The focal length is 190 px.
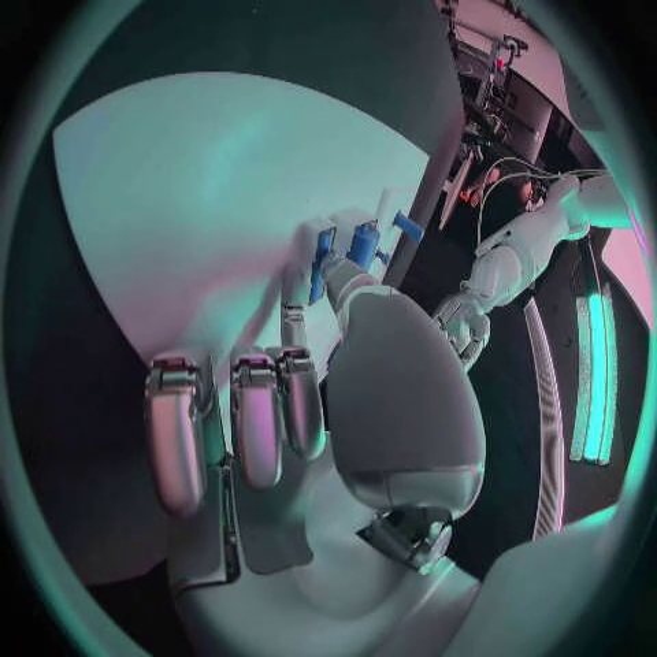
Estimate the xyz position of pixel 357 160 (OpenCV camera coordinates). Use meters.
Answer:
(0.025, -0.102, 0.119)

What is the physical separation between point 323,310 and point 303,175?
0.431ft

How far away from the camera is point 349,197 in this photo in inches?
5.38

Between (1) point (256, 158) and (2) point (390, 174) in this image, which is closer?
(1) point (256, 158)

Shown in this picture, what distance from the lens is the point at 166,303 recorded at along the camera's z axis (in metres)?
0.067

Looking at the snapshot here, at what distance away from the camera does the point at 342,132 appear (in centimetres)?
9.3

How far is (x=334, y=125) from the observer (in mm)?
86

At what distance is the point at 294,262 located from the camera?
0.129m

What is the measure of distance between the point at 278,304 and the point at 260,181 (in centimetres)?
7.7

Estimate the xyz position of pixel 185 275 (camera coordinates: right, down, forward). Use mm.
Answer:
(-64, -19, 70)

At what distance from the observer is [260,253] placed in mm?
101

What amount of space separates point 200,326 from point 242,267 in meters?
0.036

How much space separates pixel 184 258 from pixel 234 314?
4.6 centimetres

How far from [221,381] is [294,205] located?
0.113 meters

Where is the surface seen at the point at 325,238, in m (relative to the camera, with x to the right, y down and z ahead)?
(0.000, -0.048, 0.121)

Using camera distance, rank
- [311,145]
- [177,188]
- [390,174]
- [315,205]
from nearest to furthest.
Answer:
[177,188] → [311,145] → [315,205] → [390,174]

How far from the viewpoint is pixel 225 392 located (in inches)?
5.38

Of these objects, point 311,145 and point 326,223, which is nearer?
point 311,145

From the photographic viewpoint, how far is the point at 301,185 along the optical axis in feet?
0.316

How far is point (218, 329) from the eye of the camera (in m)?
0.102

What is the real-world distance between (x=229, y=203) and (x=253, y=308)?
61mm

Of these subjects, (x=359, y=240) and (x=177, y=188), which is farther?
(x=359, y=240)

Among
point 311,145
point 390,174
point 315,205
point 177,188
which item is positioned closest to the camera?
point 177,188
